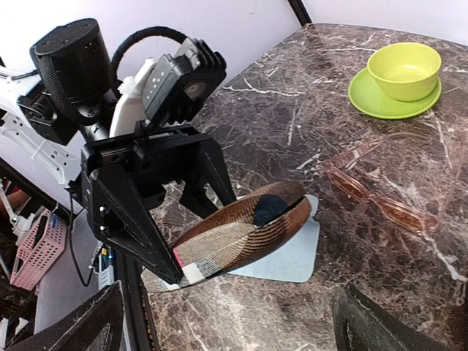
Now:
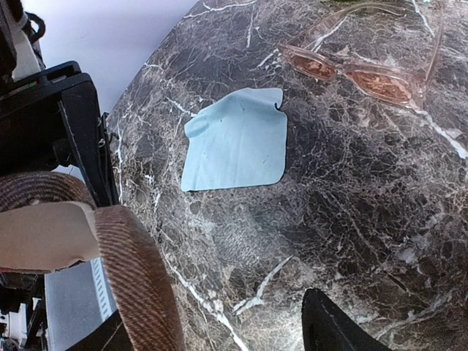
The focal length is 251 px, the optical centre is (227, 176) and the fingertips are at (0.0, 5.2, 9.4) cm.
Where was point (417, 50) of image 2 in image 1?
[436, 182]
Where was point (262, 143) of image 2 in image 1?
[295, 246]
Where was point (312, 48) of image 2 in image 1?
[348, 164]
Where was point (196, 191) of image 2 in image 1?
[228, 273]
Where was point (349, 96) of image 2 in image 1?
[374, 217]
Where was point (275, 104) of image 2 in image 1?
[310, 212]
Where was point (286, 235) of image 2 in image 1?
[307, 325]
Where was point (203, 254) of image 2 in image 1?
[229, 329]
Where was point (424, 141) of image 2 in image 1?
[427, 264]
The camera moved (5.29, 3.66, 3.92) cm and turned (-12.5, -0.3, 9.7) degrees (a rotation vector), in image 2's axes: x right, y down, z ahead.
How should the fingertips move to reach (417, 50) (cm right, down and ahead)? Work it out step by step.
Same point in image 1: (436, 182)
Lens distortion: too large to triangulate
Depth ≈ 16.3 cm
Right of the camera ≈ 17.4 cm
Down from the camera ≈ -11.4 cm
Offset = (right, down, depth) - fingertips = (17.4, -11.4, 16.3) - (0.0, 5.2, 9.4) = (17.4, -16.6, 6.9) cm
Would closing now pinch that exact spot? no
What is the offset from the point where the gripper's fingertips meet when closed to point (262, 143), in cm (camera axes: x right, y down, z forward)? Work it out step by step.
Same point in image 1: (295, 246)
Lens distortion: too large to triangulate
Depth ≈ 24.4 cm
Right of the camera = (x - centre x) × depth / focal length = (262 - 227) × 24.4 / 251 = 3.4 cm
Down from the camera = (y - centre y) × depth / focal length = (143 - 176) × 24.4 / 251 = -3.2 cm
Offset = (right, down, depth) - fingertips = (3.4, -3.2, 24.4) - (0.0, 5.2, 9.4) = (3.4, -8.4, 15.0) cm
Would closing now pinch that exact spot? no
